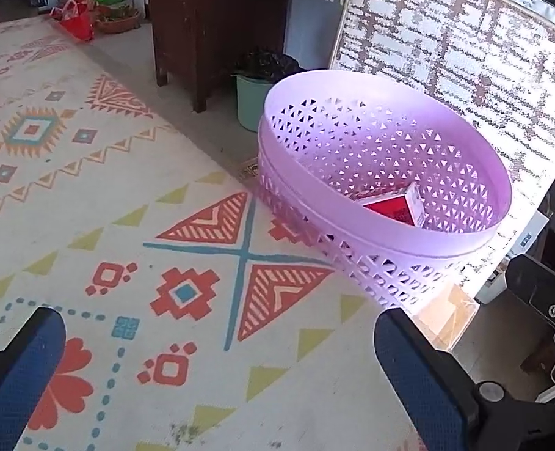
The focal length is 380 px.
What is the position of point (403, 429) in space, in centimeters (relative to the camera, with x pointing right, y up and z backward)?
(6.2, -9.5, -15.2)

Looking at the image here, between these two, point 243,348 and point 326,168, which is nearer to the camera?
point 243,348

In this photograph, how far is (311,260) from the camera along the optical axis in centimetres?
21.3

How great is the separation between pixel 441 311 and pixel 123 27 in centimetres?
271.5

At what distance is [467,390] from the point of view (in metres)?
0.07

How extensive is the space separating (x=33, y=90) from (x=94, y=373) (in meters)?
0.31

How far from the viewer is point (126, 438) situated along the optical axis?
13.4cm

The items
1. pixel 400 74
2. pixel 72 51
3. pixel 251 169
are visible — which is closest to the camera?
pixel 251 169

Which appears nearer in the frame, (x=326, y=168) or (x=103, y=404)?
(x=103, y=404)

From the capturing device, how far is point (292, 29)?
167.5 cm

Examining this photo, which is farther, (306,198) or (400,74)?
(400,74)

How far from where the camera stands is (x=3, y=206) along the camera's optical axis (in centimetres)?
20.6

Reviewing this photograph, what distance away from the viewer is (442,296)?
503 mm

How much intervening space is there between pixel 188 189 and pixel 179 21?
1455 mm

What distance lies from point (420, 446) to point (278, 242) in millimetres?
137

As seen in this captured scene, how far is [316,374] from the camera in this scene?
0.17 metres

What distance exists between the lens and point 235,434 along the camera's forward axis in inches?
5.68

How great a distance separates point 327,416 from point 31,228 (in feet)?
0.66

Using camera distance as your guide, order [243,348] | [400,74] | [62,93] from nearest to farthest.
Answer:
[243,348], [62,93], [400,74]

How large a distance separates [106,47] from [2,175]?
7.722 ft

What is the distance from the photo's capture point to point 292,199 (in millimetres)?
231

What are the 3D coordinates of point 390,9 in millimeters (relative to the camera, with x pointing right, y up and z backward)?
(184, 320, -485)

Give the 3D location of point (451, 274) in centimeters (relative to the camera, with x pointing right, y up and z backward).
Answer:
(12.7, -3.6, -25.0)
